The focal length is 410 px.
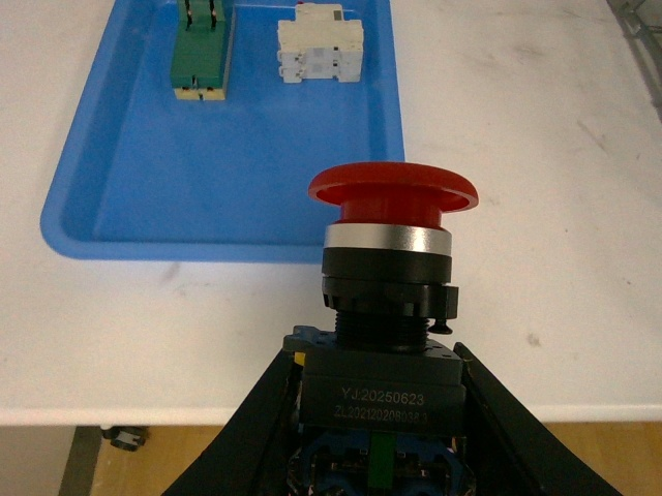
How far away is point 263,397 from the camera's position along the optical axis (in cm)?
7.5

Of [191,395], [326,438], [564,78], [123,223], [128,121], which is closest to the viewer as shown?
[326,438]

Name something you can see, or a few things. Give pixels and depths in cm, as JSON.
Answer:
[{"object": "button", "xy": [393, 197], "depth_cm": 8.2}, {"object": "blue tray", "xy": [218, 197], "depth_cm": 33.2}]

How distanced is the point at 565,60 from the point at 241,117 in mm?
339

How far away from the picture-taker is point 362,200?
0.276 ft

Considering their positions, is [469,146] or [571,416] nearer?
[571,416]

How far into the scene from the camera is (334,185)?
83 millimetres

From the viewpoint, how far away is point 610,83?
0.415 m

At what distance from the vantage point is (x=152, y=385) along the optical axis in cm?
27.2

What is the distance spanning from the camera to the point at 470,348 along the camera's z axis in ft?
0.965

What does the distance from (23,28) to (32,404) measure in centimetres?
36.9

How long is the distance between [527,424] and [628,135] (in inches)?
16.76

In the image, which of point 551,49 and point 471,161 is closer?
point 471,161

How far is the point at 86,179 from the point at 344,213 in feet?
0.973

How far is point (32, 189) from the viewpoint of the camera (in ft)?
1.080

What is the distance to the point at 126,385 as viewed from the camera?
27.1 cm

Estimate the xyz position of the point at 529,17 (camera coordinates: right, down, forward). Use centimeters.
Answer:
(21.9, -26.2, 45.2)

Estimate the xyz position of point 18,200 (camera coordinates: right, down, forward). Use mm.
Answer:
(-248, -42, 325)
